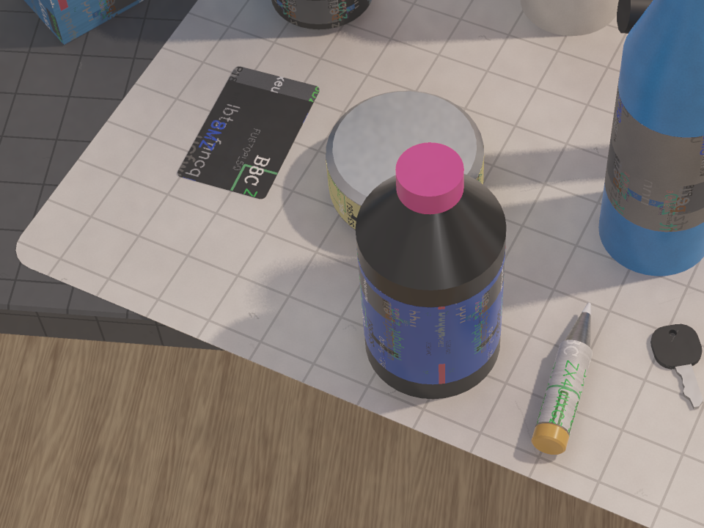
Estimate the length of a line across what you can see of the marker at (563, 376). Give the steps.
True size ≈ 1.7 cm
Endpoints: (551, 373), (584, 382)
Apparent size = √((584 - 551)² + (382 - 373)²) = 34 px
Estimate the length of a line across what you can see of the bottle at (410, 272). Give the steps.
True size ≈ 6.7 cm
Endpoints: (359, 276), (504, 265)
Apparent size = √((504 - 359)² + (276 - 265)²) = 145 px
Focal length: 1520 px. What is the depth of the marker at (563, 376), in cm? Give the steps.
Depth = focal length × true size / apparent size = 1520 × 1.7 / 34 = 76.0 cm
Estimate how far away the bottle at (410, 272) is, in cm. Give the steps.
Depth = focal length × true size / apparent size = 1520 × 6.7 / 145 = 70.2 cm
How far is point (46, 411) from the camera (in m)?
1.491
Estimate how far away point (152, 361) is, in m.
1.517
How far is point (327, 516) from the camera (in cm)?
141.2
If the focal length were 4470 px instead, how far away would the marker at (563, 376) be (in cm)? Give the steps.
Depth = focal length × true size / apparent size = 4470 × 1.7 / 34 = 223.5 cm
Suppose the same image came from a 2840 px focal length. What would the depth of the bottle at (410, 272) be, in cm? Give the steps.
Depth = focal length × true size / apparent size = 2840 × 6.7 / 145 = 131.2 cm
